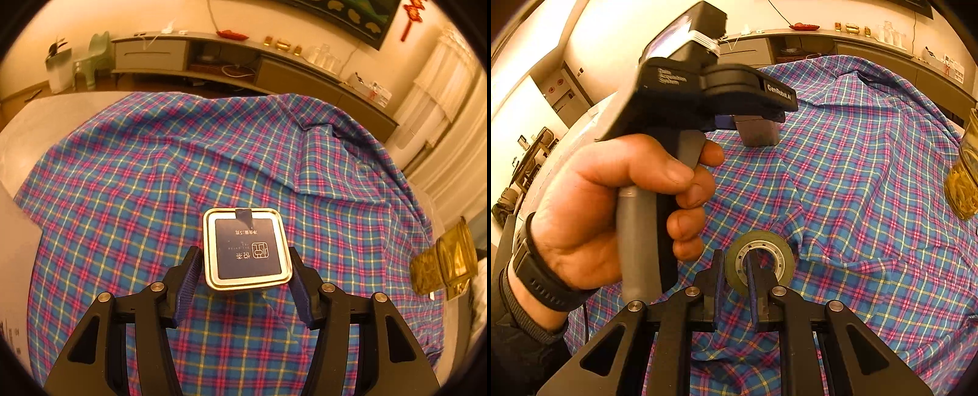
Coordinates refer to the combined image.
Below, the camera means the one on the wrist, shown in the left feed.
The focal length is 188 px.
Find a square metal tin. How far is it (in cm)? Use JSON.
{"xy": [246, 248], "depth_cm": 9.9}
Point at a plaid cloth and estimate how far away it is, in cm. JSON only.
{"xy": [137, 183], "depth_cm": 15.8}
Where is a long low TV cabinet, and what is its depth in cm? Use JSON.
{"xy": [244, 61], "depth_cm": 114.2}
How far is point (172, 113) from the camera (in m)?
0.19
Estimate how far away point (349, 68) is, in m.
1.05
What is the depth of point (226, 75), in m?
1.03
